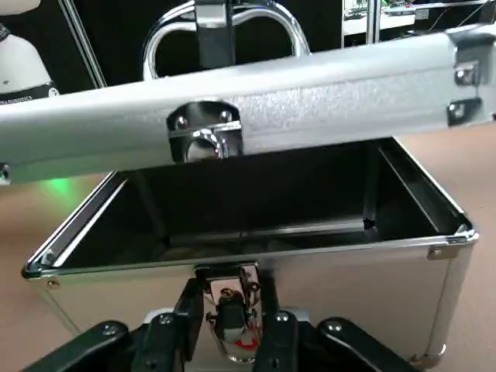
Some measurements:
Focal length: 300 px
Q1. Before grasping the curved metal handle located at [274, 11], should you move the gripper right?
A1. Yes.

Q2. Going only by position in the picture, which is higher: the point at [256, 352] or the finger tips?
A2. The finger tips.

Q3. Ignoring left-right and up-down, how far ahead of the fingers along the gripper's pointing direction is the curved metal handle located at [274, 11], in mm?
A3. 54 millimeters.

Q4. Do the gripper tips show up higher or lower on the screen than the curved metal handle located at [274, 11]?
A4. Lower.

